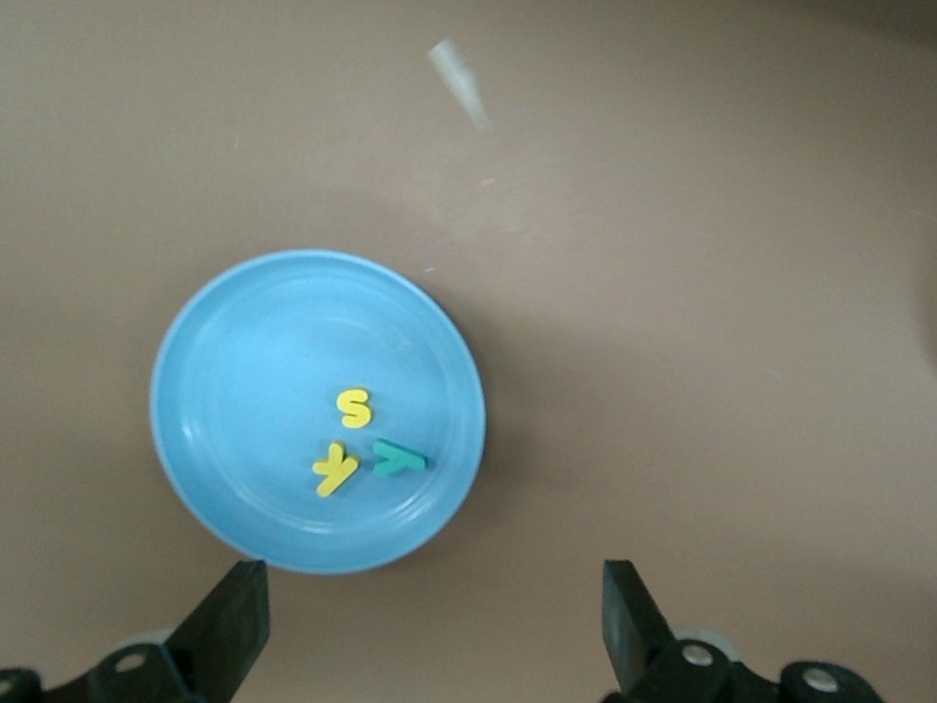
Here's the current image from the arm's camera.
What move in the plane perpendicular to the gripper's axis makes the tool tip face the blue plate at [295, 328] head-on?
1: 9.8 cm to the left and 6.4 cm up 2: 9.8 cm to the left and 6.4 cm down 3: 9.8 cm to the right and 6.4 cm up 4: 9.8 cm to the right and 6.4 cm down
Answer: 1: 9.8 cm to the left and 6.4 cm up
What is the projected distance from the fingertips to the blue plate along the approach direction?
1: 10.1 cm 2: 18.5 cm
Answer: 2: 18.5 cm
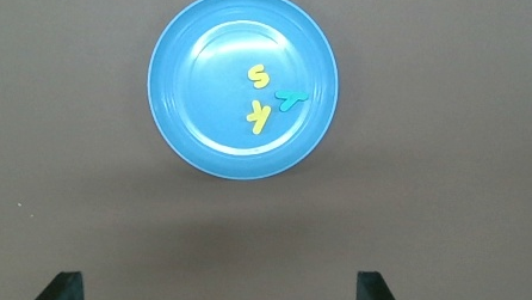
What move in the plane perpendicular to the gripper's axis makes the tool tip face the blue plate at [242, 68] head-on?
1: 0.1 cm to the right and 7.4 cm up 2: 0.1 cm to the right and 7.4 cm down
Answer: 1: 0.1 cm to the right and 7.4 cm up
What is the projected distance from the fingertips to the blue plate at [242, 68] along the approach direction?
1: 84.6 cm 2: 53.5 cm 3: 33.9 cm
Answer: 3: 33.9 cm
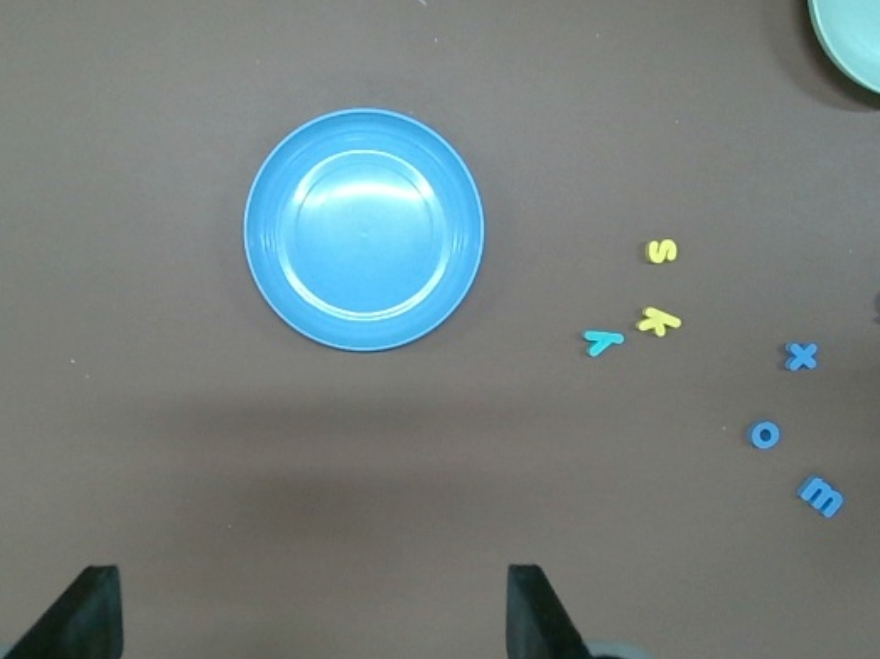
What move in the plane perpendicular to the gripper's axis makes the tool tip face the blue plate at [364, 214] head-on?
1: 1.6 cm to the right and 12.7 cm down 2: 1.6 cm to the right and 12.7 cm up
Answer: 2: 1.6 cm to the right and 12.7 cm up
What is the projected distance from the fingertips to the blue plate at [364, 214] along the approach direction?
1: 24.9 cm 2: 9.6 cm 3: 40.1 cm 4: 15.5 cm
Answer: 3: 40.1 cm
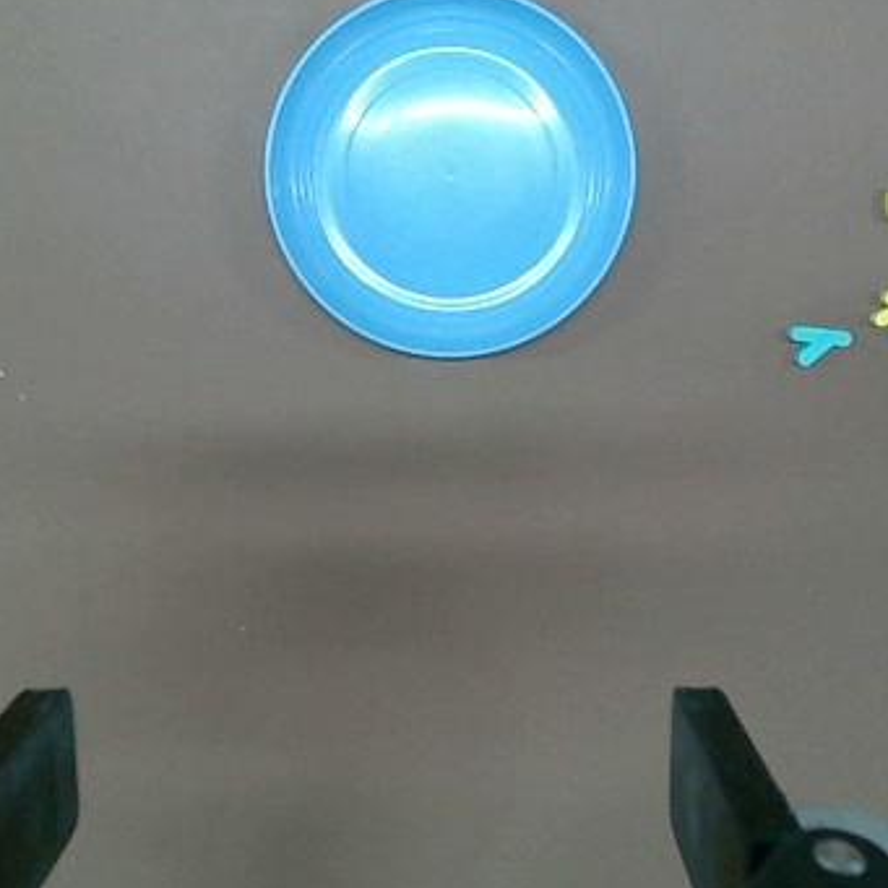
What move in the plane perpendicular to the gripper's axis makes the tool tip face the blue plate at [451, 147] head-on?
1: 1.6 cm to the right and 12.7 cm up 2: 1.6 cm to the right and 12.7 cm down
Answer: 1: 1.6 cm to the right and 12.7 cm up
What is the projected distance from the fingertips to the blue plate at [451, 147] along the approach direction?
1: 40.1 cm 2: 65.9 cm
Answer: 1: 40.1 cm
